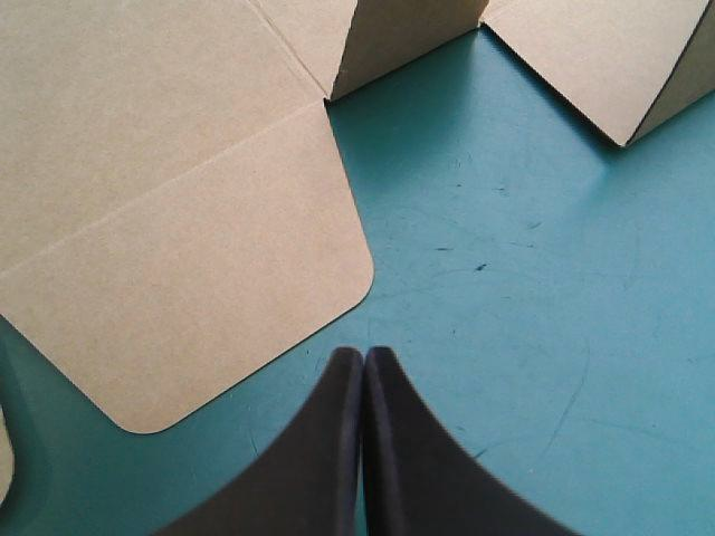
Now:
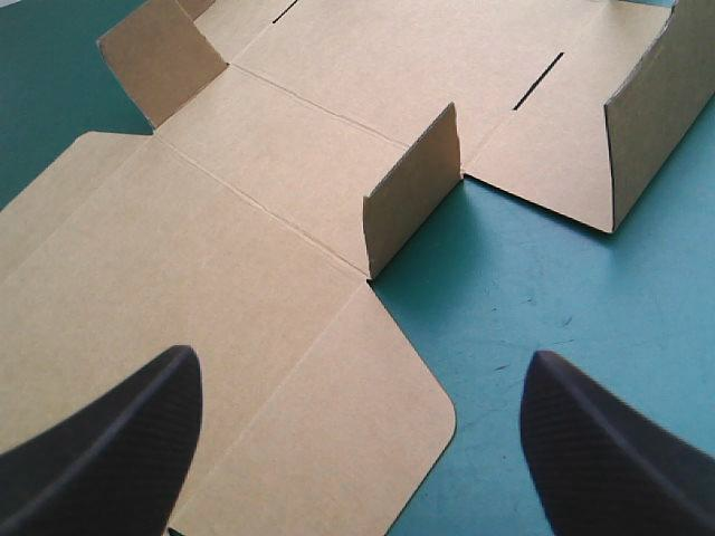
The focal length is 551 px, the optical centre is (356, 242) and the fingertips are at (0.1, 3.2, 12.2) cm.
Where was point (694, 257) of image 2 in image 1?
[695, 205]
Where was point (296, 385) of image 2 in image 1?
[195, 186]
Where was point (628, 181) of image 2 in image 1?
[672, 94]
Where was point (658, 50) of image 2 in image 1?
out of view
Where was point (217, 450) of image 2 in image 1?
[68, 224]
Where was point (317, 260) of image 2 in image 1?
[271, 54]
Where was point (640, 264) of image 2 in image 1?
[636, 192]
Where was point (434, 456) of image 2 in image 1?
[331, 315]
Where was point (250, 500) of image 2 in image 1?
[91, 293]
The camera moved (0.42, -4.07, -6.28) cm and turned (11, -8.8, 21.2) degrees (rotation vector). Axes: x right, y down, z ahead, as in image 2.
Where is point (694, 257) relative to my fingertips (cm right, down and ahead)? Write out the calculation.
In image 1: (695, 205)
Lens distortion: small
With the camera's turn undone = (695, 205) rotated by (-11, 8.8, -21.2) degrees = (794, 162)
Disparity in x = 794 - 694 = 100 px
Pixels from centre = 794 - 356 = 438 px
Depth = (focal length * move right - pixels from centre * move ahead) / disparity = (551 * 0.42 - 438 * (-6.28)) / 100 = (231.42 - (-2750.64)) / 100 = 2982.06 / 100 = 29.8 cm
Right of the camera ~ 18.1 cm
Down from the camera ~ 0.8 cm
Offset = (right, down, depth) - fingertips = (18.1, 0.8, 29.8) - (0.1, 3.2, 12.2) = (18.0, -2.4, 17.6) cm
Would closing now pinch that exact spot? no
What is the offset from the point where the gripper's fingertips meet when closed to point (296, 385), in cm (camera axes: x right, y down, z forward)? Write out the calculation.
In image 1: (195, 186)
Lens distortion: small
With the camera's turn undone = (195, 186) rotated by (-11, 8.8, -21.2) degrees = (291, 335)
Disparity in y = 335 - 385 = -50 px
Pixels from centre = 335 - 242 = 93 px
Depth = (focal length * move down - pixels from centre * move ahead) / disparity = (551 * (-4.07) - 93 * (-6.28)) / (-50) = (-2242.57 - (-584.04)) / (-50) = -1658.53 / (-50) = 33.2 cm
Right of the camera = (x - centre x) * depth / focal length = (296 - 356) * 33.2 / 551 = -3.6 cm
Down from the camera = (y - centre y) * depth / focal length = (385 - 242) * 33.2 / 551 = 8.6 cm
Offset = (right, down, depth) - fingertips = (-3.6, 8.6, 33.2) - (0.1, 3.2, 12.2) = (-3.7, 5.4, 21.0) cm
Would closing now pinch that exact spot? no
